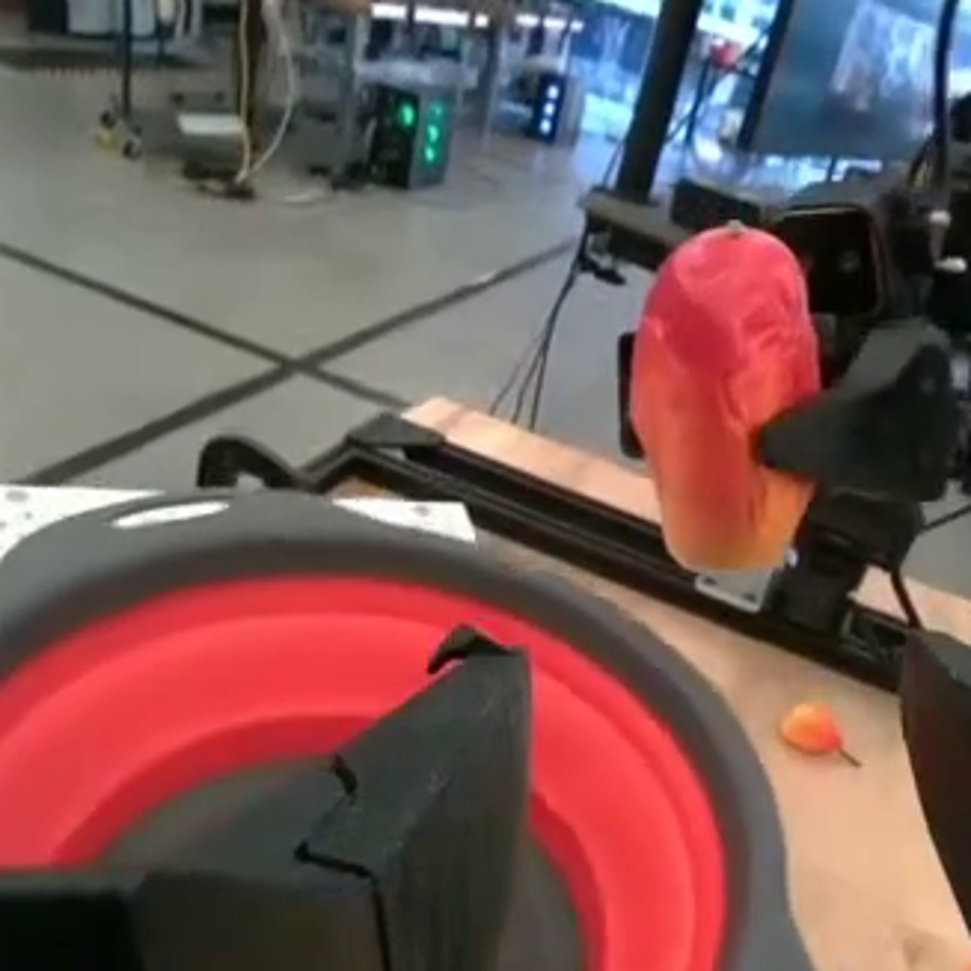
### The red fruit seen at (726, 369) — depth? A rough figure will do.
287 millimeters

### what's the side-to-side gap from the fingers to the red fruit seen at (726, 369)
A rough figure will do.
19 millimeters to the right

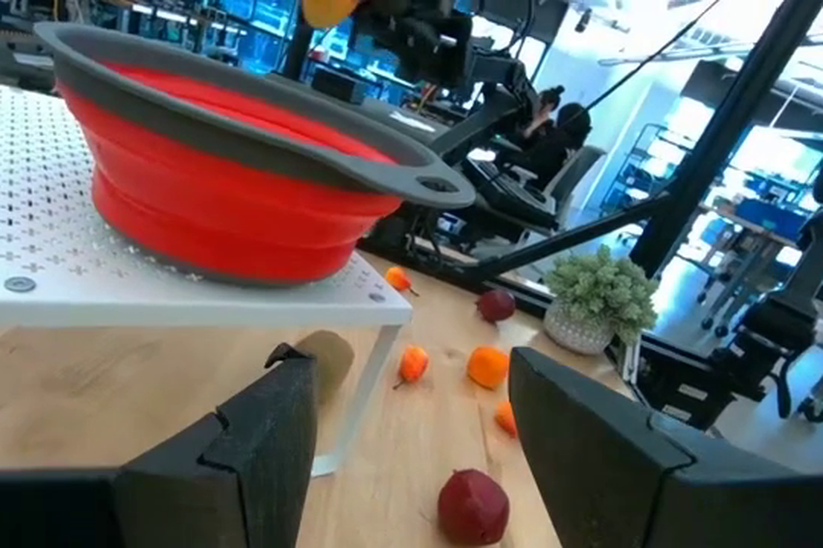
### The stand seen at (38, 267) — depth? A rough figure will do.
196 millimeters

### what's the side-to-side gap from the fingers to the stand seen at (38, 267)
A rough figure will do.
141 millimeters to the left

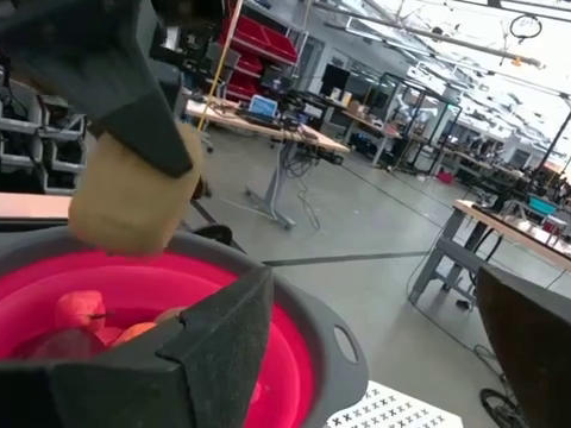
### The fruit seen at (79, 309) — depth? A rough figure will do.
235 millimeters

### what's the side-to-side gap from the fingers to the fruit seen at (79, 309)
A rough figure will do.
170 millimeters to the left

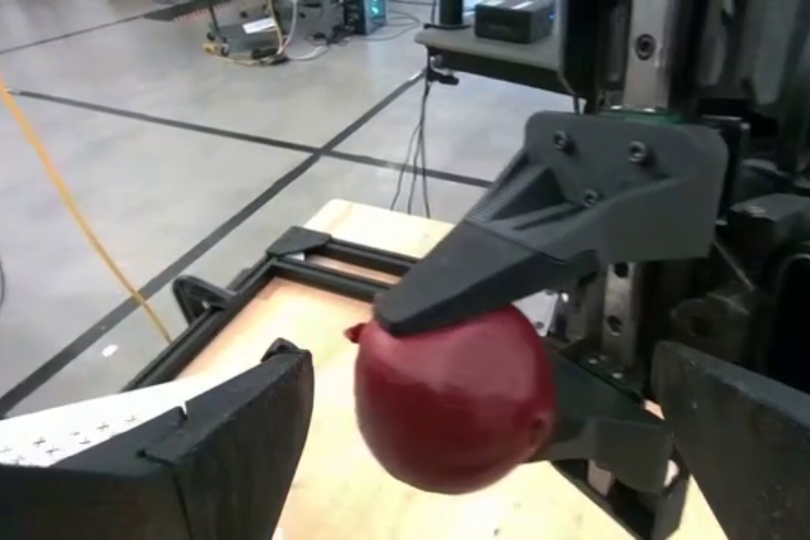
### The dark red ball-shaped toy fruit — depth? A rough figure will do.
98 millimeters

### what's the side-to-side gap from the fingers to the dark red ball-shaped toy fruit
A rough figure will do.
6 millimeters to the left

